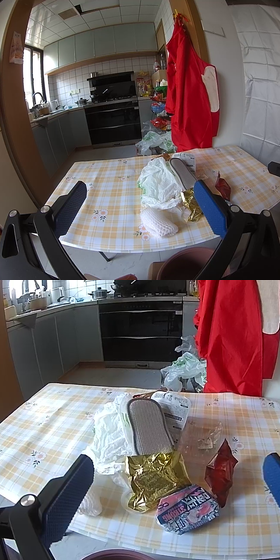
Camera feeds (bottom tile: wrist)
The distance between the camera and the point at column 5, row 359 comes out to 48.6 inches.
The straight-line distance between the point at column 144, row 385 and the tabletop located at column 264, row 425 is 57.4 inches.
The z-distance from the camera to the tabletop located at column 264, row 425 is 23.1 inches.
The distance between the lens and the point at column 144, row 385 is 77.1 inches.
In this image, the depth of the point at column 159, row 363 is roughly 87.5 inches.
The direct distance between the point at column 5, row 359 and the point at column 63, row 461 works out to 45.1 inches.
